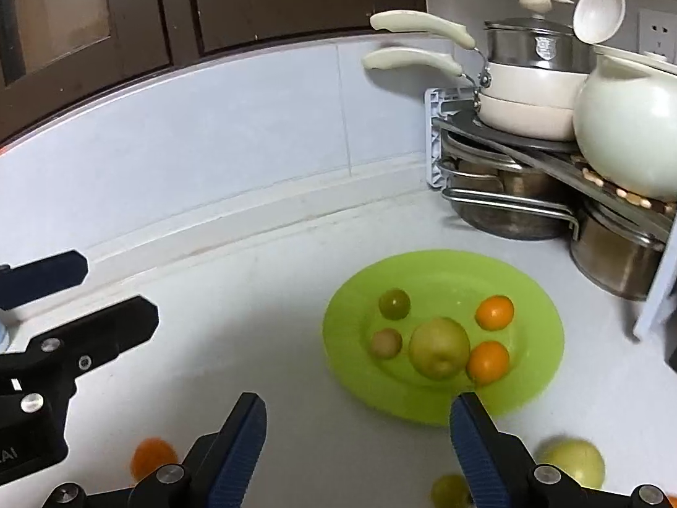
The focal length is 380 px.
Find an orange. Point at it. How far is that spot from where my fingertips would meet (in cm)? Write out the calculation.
Where the fingertips would meet: pixel (361, 401), depth ≈ 12.9 cm
Orange: pixel (488, 366), depth ≈ 28.2 cm
Forward = object depth - fingertip depth = 28.2 - 12.9 = 15.3 cm
Right of the fingertips ≈ 10.0 cm
Down from the fingertips ≈ 1.8 cm
Total distance = √(forward² + right² + down²) = √(15.3² + 10.0² + 1.8²) = 18.4 cm
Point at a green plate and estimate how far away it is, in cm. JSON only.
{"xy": [443, 282], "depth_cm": 40.4}
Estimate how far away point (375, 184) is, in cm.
56.4
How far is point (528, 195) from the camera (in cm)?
41.7
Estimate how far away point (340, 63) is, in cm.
45.0
